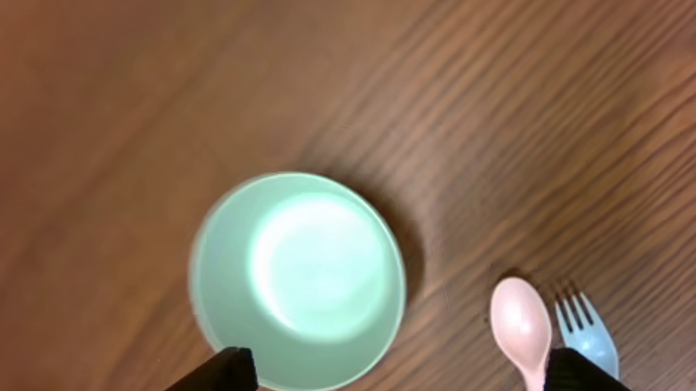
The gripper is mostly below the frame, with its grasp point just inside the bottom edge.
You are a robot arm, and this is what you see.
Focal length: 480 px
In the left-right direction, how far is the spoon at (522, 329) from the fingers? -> Something like 7.4 cm to the right.
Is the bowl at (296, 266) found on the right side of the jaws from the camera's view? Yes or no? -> no
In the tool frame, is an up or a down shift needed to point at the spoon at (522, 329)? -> Shift down.
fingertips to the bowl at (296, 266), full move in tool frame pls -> It's 6.3 cm to the left, 9.5 cm down and 19.0 cm forward in the gripper's frame.
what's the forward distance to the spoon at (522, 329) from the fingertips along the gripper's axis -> Approx. 14.7 cm.
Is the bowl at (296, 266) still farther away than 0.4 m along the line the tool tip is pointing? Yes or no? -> no
